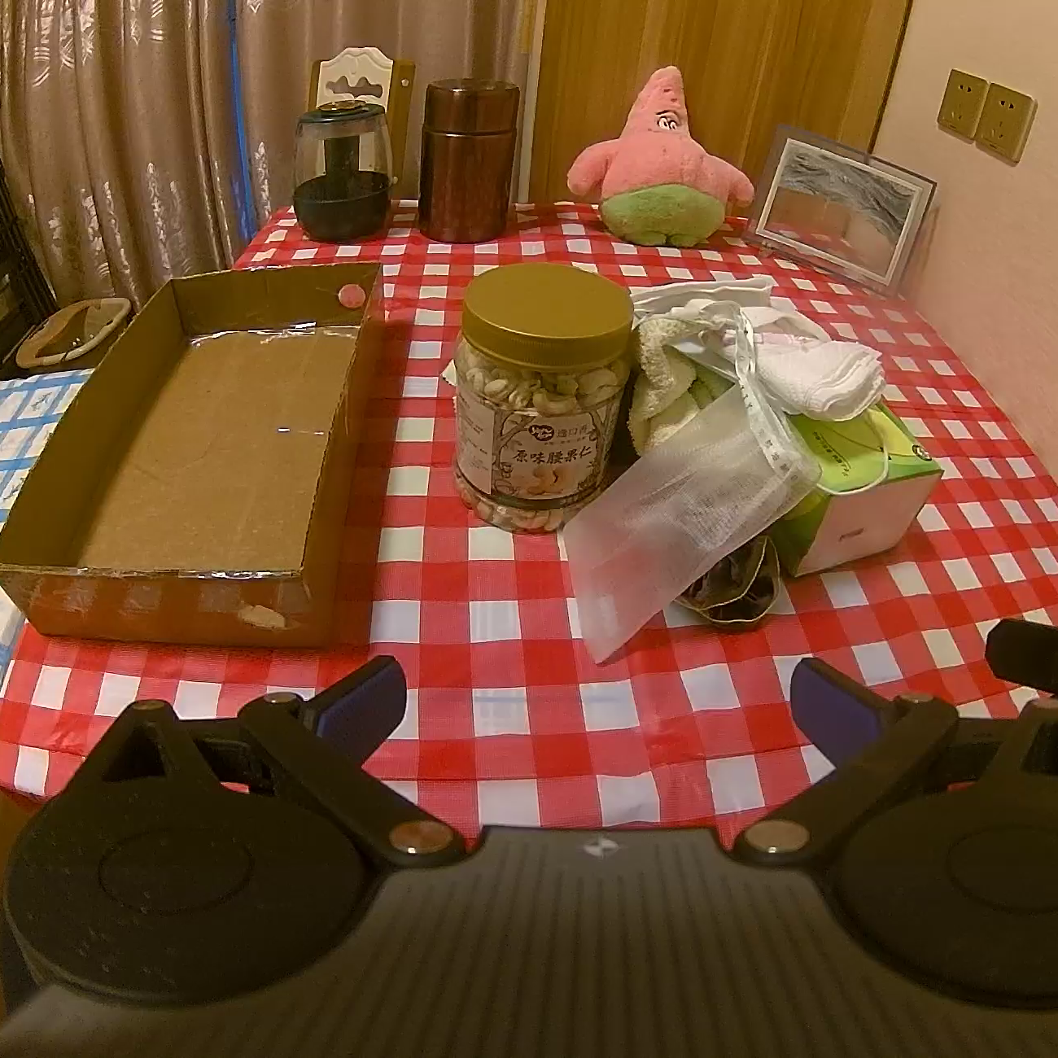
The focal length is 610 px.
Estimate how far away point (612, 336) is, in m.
0.303
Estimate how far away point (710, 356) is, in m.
0.341
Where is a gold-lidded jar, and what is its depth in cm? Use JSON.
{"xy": [544, 347], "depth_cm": 29.1}
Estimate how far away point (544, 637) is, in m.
0.329
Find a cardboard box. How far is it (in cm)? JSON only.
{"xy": [183, 501], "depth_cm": 34.6}
